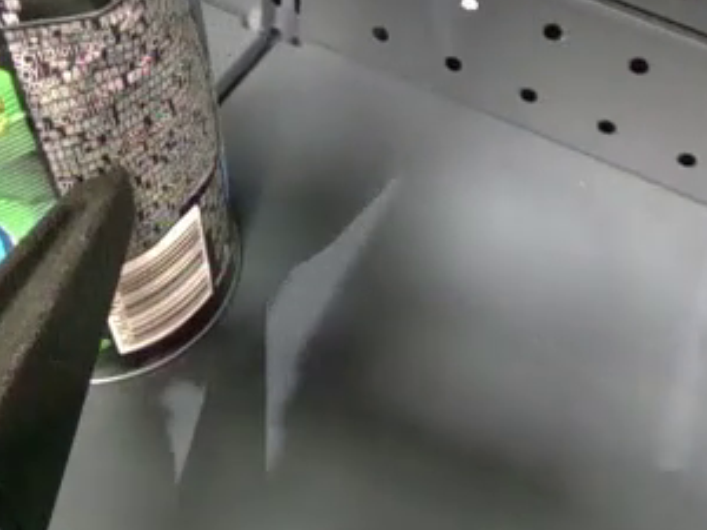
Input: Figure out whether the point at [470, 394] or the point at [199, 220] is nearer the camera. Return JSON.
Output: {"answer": "point at [199, 220]"}
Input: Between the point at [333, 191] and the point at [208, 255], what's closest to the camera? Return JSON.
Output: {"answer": "point at [208, 255]"}
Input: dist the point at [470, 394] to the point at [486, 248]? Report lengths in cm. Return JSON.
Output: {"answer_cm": 4.3}
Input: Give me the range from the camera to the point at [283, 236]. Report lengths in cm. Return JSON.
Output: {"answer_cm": 21.5}
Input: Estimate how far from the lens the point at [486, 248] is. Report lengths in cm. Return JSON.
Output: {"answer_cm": 21.6}
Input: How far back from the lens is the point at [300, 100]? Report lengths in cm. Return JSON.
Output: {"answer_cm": 23.9}
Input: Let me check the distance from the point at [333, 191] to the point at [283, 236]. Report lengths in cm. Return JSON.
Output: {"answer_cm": 2.1}
